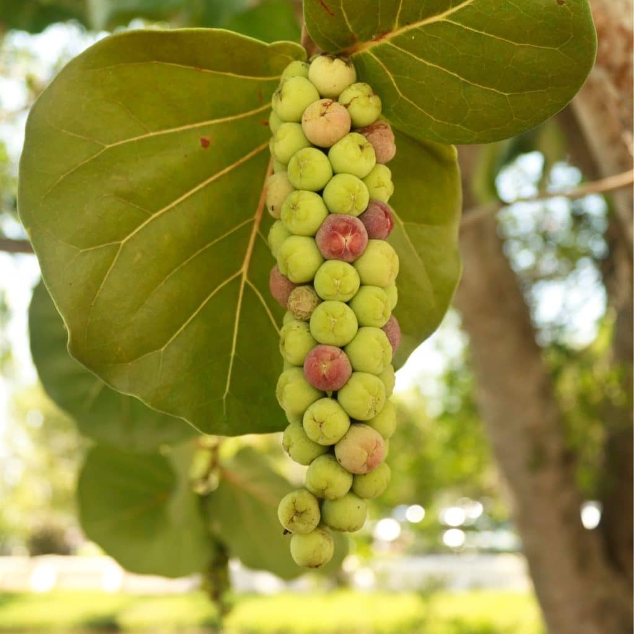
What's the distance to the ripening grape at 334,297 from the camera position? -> 0.435 metres or so.
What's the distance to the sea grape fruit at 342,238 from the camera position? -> 0.439 metres or so.
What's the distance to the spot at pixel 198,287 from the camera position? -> 0.552 metres or so.
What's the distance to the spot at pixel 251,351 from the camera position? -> 0.566 metres or so.
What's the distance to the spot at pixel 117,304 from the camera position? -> 0.534 metres or so.
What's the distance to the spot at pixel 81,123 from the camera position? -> 0.521 metres or so.
